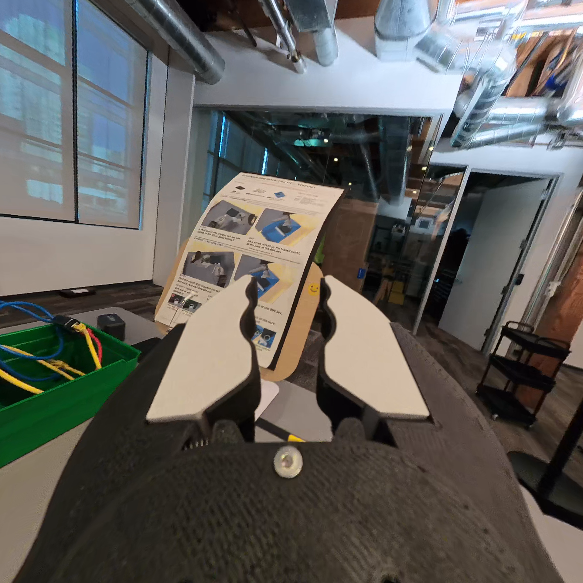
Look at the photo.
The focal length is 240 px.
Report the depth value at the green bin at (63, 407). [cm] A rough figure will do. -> The depth is 37 cm.
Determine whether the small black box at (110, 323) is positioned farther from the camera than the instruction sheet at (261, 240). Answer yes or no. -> Yes.
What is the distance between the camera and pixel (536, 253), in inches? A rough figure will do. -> About 122 in from the camera.
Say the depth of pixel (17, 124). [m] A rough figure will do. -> 2.07 m, roughly.
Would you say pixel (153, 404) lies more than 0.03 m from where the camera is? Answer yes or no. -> Yes.
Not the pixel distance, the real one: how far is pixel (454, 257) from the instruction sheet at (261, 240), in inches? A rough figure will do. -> Just about 172 in.
